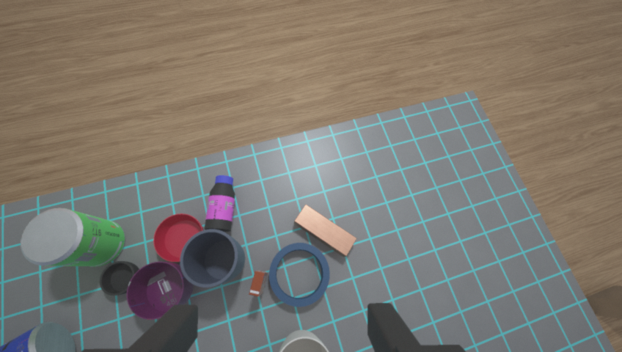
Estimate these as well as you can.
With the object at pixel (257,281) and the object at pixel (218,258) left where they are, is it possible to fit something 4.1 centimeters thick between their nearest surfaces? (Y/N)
N

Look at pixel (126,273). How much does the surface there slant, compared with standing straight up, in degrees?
90 degrees

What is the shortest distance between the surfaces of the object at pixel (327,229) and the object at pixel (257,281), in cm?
9.2 centimeters

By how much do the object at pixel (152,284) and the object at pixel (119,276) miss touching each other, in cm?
1.1 centimeters

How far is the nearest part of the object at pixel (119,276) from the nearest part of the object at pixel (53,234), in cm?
0.9 centimeters

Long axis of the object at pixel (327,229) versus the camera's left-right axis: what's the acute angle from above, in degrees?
33 degrees

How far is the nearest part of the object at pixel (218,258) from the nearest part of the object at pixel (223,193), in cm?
1.0 centimeters

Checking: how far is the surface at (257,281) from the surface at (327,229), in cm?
14.1 centimeters

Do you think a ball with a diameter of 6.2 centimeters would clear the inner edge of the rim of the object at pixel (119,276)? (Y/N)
N

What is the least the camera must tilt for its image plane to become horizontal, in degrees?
19 degrees

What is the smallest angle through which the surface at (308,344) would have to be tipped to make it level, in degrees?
0 degrees

